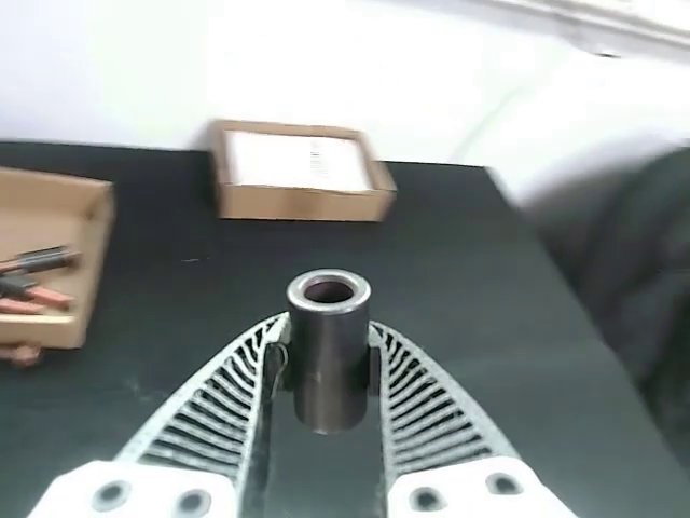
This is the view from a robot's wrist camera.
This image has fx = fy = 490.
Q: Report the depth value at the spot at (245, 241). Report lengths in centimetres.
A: 51.0 centimetres.
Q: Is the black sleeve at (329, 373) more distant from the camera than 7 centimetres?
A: Yes.
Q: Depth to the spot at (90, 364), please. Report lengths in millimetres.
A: 388 millimetres.
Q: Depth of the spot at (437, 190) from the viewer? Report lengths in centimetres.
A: 65.1 centimetres.
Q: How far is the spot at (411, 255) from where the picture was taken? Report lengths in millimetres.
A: 560 millimetres.
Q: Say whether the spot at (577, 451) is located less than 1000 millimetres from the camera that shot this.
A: Yes.
